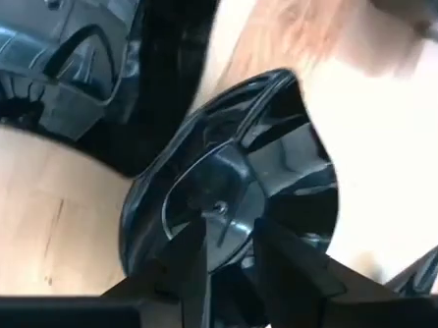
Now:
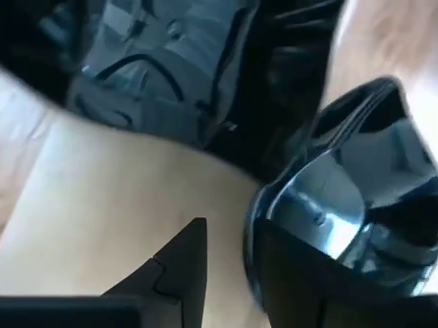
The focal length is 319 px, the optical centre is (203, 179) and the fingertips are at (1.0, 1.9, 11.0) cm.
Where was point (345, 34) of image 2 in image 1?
[249, 18]
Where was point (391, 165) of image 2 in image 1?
[277, 160]
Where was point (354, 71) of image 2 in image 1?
[258, 55]
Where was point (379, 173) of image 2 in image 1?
[269, 166]
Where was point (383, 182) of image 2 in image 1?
[272, 173]
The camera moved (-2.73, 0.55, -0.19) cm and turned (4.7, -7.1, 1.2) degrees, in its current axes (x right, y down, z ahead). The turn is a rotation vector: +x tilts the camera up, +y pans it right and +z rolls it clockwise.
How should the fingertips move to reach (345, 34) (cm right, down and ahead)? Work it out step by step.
Same point in image 1: (249, 18)
Lens distortion: small
Without the rotation = (249, 18) rotated by (-4.7, 7.1, -1.2) degrees = (285, 45)
Parallax in x = 285 - 345 = -60 px
Pixels from centre = 285 - 203 = 82 px
Depth = (focal length * move right - pixels from centre * move ahead) / parallax = (319 * (-2.73) - 82 * (-0.19)) / (-60) = (-870.87 - (-15.58)) / (-60) = -855.29 / (-60) = 14.3 cm
Right of the camera = (x - centre x) * depth / focal length = (345 - 203) * 14.3 / 319 = 6.4 cm
Down from the camera = (y - centre y) * depth / focal length = (34 - 179) * 14.3 / 319 = -6.5 cm
From the fingertips = (right, down, depth) - fingertips = (6.4, -6.5, 14.3) - (1.0, 1.9, 11.0) = (5.4, -8.4, 3.3) cm
Between the fingers? no
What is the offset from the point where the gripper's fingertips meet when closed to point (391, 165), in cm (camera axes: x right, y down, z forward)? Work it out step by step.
Same point in image 1: (277, 160)
Lens distortion: small
Without the rotation = (277, 160) rotated by (-4.7, 7.1, -1.2) degrees = (320, 184)
Parallax in x = 320 - 391 = -71 px
Pixels from centre = 320 - 203 = 117 px
Depth = (focal length * move right - pixels from centre * move ahead) / parallax = (319 * (-2.73) - 117 * (-0.19)) / (-71) = (-870.87 - (-22.23)) / (-71) = -848.64 / (-71) = 12.0 cm
Right of the camera = (x - centre x) * depth / focal length = (391 - 203) * 12.0 / 319 = 7.1 cm
Down from the camera = (y - centre y) * depth / focal length = (165 - 179) * 12.0 / 319 = -0.5 cm
From the fingertips = (right, down, depth) - fingertips = (7.1, -0.5, 12.0) - (1.0, 1.9, 11.0) = (6.1, -2.4, 1.0) cm
Between the fingers? no
